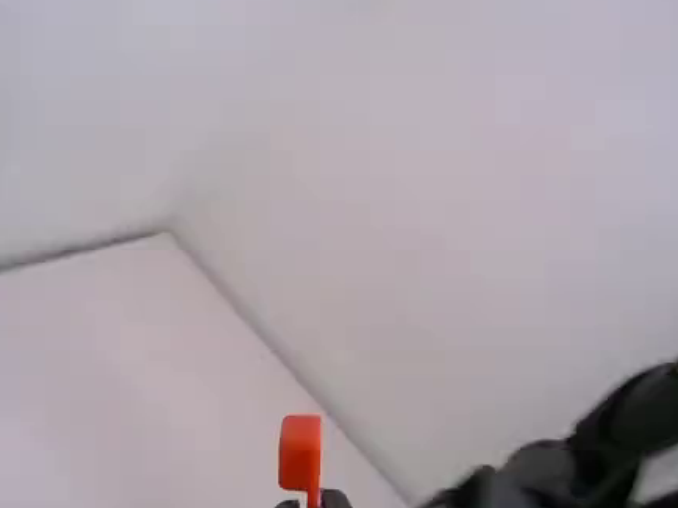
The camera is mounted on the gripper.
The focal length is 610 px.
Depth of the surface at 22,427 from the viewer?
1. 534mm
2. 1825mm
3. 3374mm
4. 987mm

1

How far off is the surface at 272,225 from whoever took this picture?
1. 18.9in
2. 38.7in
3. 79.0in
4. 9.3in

2

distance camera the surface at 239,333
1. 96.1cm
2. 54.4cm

1

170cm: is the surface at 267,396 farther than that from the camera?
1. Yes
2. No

2

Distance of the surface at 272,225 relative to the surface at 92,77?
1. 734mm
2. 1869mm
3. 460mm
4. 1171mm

3

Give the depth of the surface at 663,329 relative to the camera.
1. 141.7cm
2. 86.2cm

2

